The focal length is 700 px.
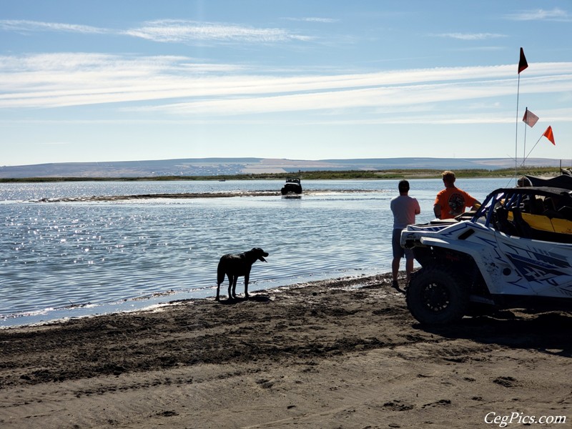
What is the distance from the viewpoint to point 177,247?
2328cm

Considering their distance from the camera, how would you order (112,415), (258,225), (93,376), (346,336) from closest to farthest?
(112,415), (93,376), (346,336), (258,225)

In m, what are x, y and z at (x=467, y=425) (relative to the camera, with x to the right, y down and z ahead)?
(1.41, 1.63, 5.44)

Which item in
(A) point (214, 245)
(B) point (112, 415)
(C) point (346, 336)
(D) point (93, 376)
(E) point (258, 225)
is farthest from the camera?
(E) point (258, 225)

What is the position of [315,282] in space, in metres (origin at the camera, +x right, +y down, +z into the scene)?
(0.59, 1.35, 14.06)

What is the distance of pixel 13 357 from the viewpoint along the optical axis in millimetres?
7992

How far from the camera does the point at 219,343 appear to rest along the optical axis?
27.6 feet

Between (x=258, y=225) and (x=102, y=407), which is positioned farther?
(x=258, y=225)

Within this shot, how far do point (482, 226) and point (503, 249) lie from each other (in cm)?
39

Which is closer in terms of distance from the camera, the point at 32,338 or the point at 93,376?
the point at 93,376

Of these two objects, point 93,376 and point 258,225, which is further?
point 258,225

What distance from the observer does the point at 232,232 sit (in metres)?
29.3

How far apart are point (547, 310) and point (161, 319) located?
5.23 meters

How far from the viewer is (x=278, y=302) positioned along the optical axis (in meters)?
11.4

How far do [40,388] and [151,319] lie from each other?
3.50m

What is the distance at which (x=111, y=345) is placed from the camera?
847cm

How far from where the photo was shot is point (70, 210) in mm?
57562

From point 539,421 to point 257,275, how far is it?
1037cm

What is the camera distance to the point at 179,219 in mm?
40031

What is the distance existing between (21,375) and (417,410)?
4003 millimetres

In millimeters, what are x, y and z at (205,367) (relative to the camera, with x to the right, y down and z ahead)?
(-838, 1590, 7332)

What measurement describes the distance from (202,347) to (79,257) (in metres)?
13.8

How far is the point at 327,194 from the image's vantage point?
247ft
